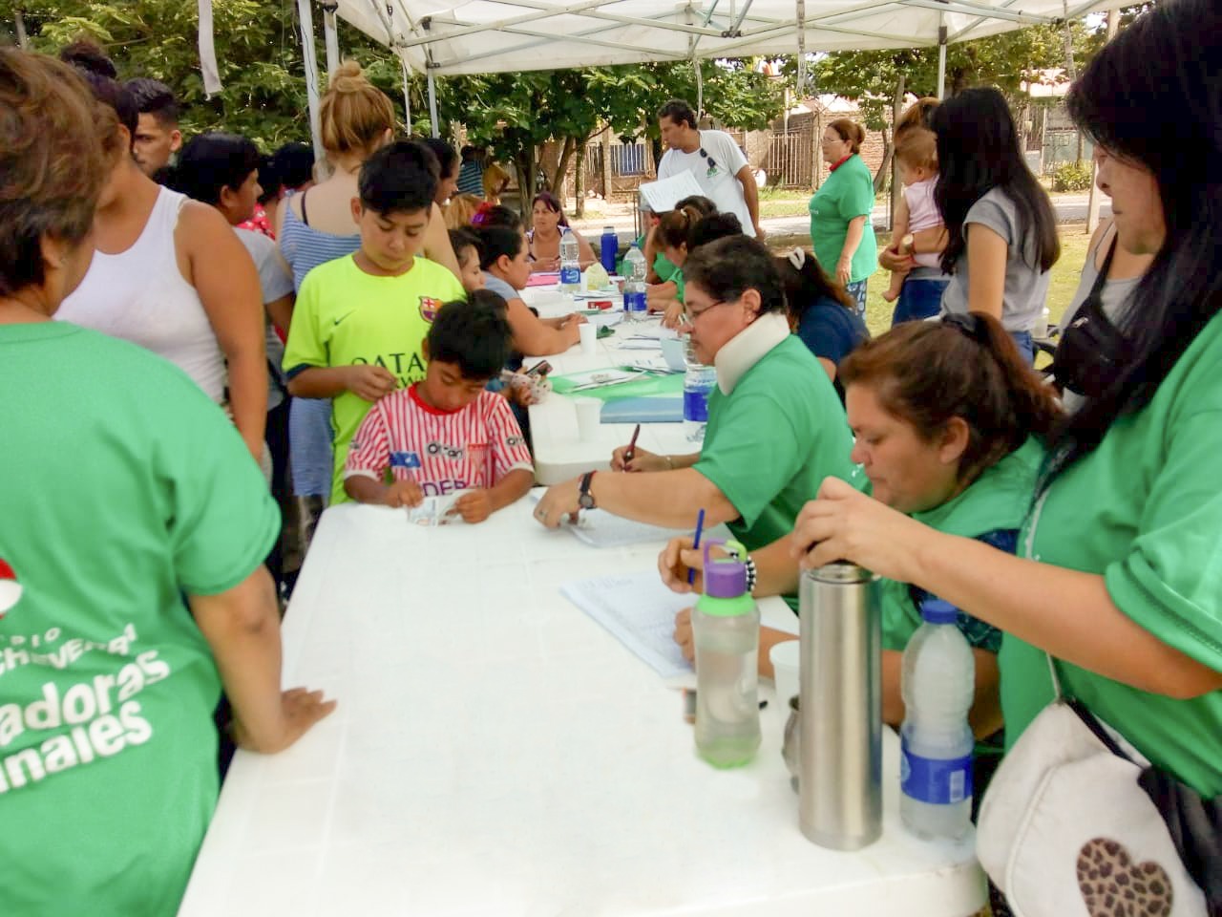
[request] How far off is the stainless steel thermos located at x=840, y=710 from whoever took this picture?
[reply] Its depth is about 1.44 metres.
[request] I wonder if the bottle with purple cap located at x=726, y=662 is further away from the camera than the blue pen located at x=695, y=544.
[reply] no
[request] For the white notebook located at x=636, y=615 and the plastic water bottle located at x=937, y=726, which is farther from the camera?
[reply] The white notebook, it's more distant.
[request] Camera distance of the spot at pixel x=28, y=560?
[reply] Roughly 1.47 metres from the viewpoint.
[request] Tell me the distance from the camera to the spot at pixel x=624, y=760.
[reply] 1.68 metres.
